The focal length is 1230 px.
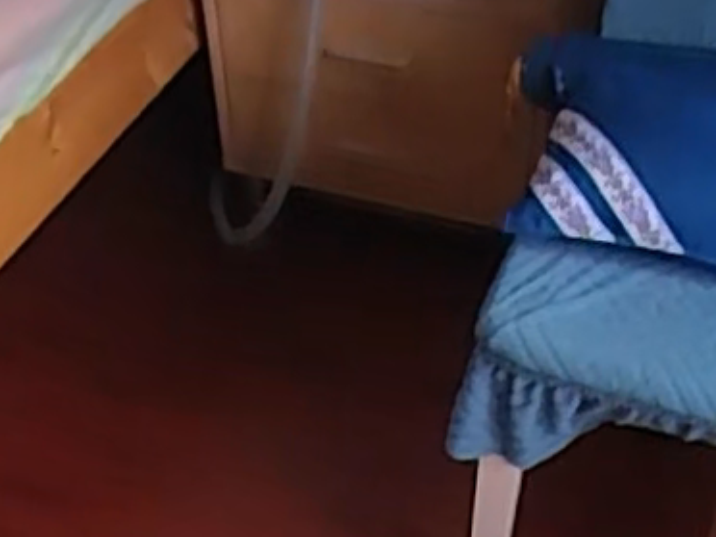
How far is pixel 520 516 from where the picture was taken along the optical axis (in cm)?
148.8

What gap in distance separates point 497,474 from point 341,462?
252mm

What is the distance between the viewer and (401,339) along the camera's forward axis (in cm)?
169.6

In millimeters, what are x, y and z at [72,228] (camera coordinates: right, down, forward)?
(-419, -57, 1810)

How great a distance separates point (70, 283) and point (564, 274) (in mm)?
862

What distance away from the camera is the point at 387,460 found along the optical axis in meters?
1.595

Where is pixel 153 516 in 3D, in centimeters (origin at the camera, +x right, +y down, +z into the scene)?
(-26.8, 32.3, 157.1)

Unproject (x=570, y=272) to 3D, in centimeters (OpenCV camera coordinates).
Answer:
(19.6, 0.5, 114.2)

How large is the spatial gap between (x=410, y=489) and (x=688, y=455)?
0.355 meters

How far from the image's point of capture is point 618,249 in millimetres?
1148

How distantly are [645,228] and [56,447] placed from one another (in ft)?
2.877

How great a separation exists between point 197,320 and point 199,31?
0.446 m

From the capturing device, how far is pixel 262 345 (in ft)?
5.696

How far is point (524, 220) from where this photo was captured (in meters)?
1.162

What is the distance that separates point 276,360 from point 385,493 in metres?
0.270

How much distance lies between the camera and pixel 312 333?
5.703ft

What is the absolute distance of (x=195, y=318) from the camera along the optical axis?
5.836 ft

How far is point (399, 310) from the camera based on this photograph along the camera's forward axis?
1.728 m
